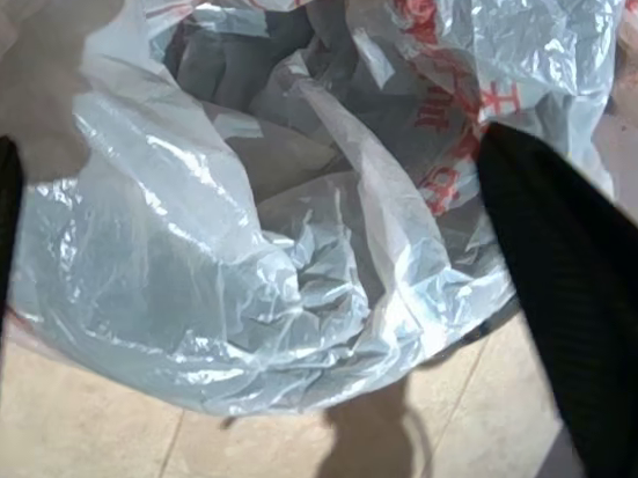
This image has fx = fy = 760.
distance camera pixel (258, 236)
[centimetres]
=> 29.2 centimetres
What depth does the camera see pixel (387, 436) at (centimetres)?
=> 78.6 centimetres
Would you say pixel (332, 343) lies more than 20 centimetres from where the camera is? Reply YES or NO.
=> YES
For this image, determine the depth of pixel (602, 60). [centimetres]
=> 30.7 centimetres
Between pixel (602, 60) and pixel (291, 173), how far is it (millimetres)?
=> 129 millimetres
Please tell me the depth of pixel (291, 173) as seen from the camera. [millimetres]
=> 335 millimetres
